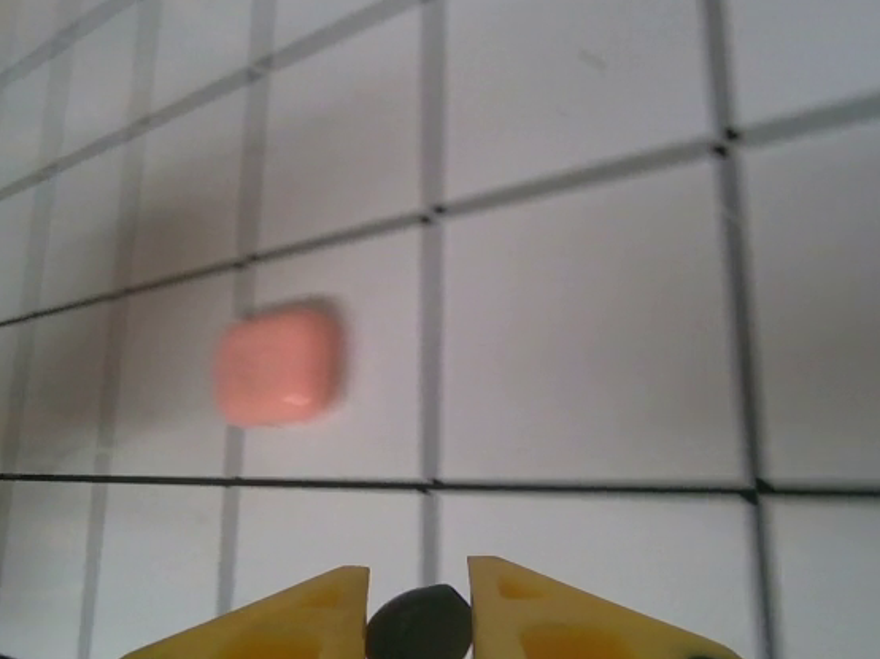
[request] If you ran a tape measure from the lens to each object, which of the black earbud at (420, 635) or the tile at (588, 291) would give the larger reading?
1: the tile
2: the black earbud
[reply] 1
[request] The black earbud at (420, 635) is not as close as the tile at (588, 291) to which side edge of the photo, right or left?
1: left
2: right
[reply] 2
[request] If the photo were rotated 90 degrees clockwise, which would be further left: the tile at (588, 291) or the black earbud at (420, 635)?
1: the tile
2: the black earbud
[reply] 2
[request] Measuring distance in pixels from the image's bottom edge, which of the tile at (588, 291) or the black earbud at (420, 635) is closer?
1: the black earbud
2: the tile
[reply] 1
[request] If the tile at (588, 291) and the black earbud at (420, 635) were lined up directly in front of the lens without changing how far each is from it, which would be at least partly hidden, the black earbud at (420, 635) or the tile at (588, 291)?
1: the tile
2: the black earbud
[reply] 1
